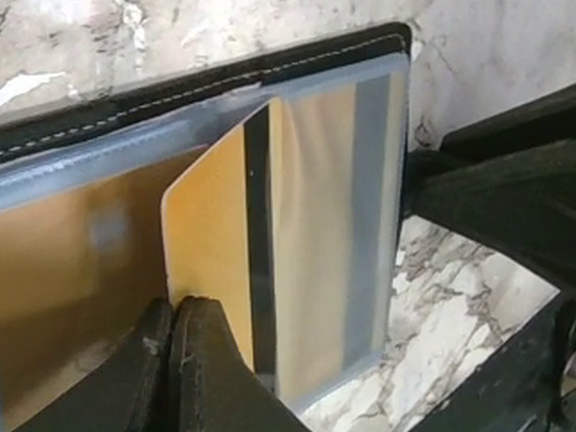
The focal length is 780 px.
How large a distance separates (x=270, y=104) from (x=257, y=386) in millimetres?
83

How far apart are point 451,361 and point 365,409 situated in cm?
5.7

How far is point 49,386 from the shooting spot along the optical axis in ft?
0.469

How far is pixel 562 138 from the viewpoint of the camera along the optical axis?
22.1cm

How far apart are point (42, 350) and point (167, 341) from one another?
33 mm

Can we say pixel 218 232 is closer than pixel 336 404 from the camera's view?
Yes

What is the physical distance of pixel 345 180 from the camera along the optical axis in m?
0.198

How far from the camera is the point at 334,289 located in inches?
8.22

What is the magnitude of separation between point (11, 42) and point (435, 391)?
23.0 centimetres

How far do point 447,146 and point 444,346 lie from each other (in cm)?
9.6

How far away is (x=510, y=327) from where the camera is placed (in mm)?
347

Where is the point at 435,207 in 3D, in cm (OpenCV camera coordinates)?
(4.2, -0.3, 23.0)

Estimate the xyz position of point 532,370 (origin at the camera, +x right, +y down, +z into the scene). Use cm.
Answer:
(11.8, 7.5, 39.1)

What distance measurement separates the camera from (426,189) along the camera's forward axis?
228 millimetres

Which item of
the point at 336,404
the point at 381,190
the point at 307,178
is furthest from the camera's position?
the point at 336,404

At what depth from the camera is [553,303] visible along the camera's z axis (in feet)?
1.251

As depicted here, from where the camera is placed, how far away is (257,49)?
17.5 cm

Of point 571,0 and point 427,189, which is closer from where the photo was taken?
point 427,189

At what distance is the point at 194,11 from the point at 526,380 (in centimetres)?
29.4

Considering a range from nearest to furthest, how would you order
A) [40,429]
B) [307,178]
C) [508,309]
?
[40,429] → [307,178] → [508,309]

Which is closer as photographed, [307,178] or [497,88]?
[307,178]

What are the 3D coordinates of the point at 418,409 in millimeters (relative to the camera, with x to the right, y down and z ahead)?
(49, 74, 303)

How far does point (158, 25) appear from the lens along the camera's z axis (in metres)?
0.151
